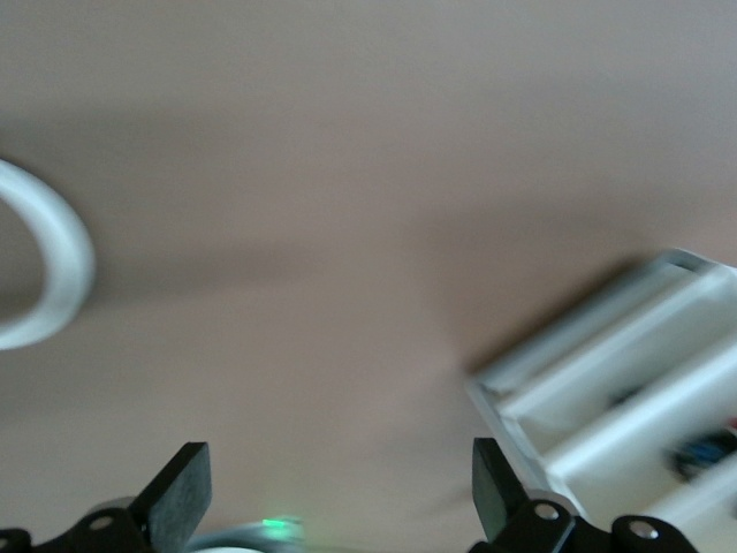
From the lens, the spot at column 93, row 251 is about 37 cm away.
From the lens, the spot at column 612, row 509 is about 42 cm away.
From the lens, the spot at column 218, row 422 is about 49 cm away.
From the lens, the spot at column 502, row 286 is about 48 cm away.
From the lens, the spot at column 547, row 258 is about 48 cm away.
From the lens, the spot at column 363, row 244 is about 42 cm away.
